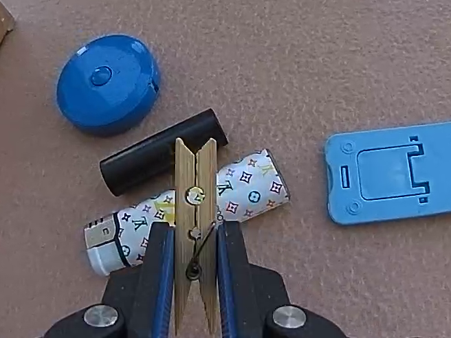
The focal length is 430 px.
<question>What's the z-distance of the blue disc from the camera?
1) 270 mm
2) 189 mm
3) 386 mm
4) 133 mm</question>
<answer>2)</answer>
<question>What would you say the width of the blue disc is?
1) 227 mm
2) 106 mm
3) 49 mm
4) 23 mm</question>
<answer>3)</answer>
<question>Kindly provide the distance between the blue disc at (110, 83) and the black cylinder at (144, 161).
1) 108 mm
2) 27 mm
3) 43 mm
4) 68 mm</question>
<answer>3)</answer>
